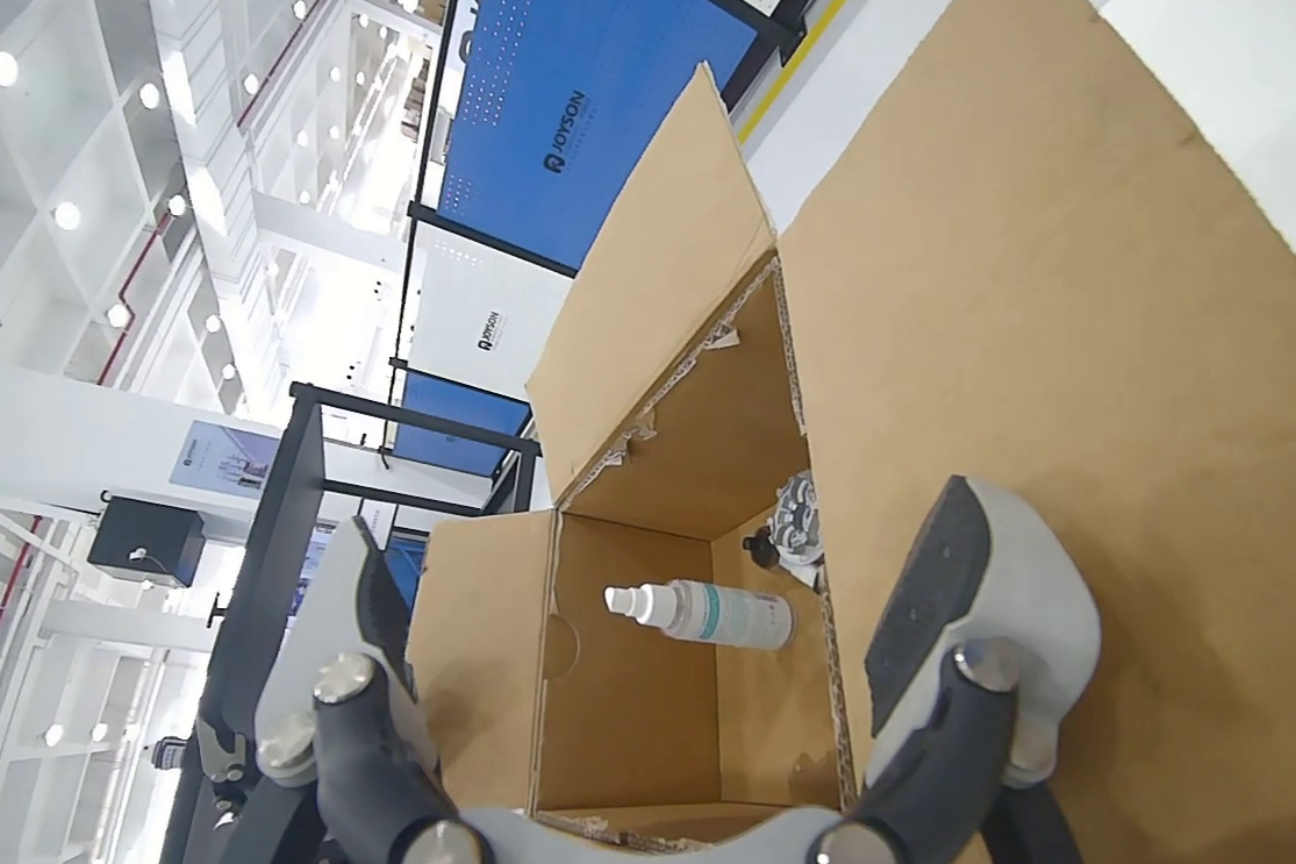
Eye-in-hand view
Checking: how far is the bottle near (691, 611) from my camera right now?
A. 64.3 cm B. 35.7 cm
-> B.
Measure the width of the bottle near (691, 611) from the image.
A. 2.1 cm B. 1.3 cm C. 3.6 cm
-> C.
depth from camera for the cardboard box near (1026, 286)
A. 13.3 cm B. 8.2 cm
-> A.
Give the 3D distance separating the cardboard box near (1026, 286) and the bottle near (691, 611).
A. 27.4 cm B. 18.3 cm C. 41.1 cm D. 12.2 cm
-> A.
